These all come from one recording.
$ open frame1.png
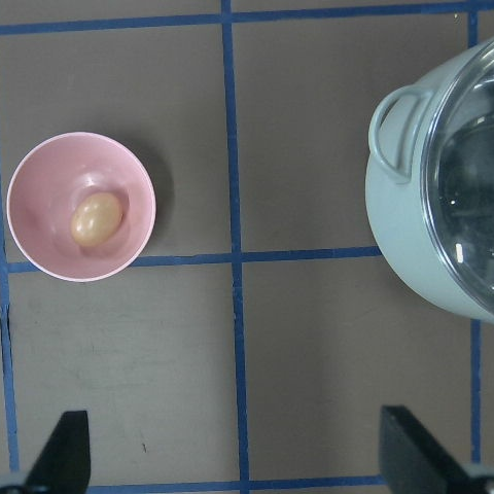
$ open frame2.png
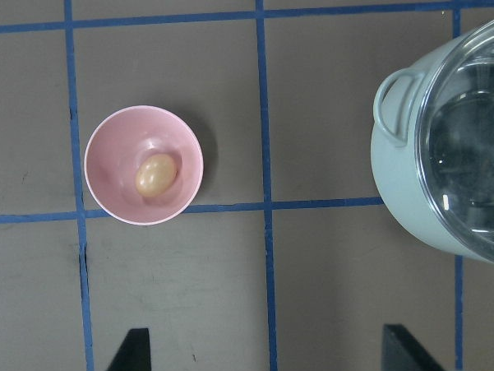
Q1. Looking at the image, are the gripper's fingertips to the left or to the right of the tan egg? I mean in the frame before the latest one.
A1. right

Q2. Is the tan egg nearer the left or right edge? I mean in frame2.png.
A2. left

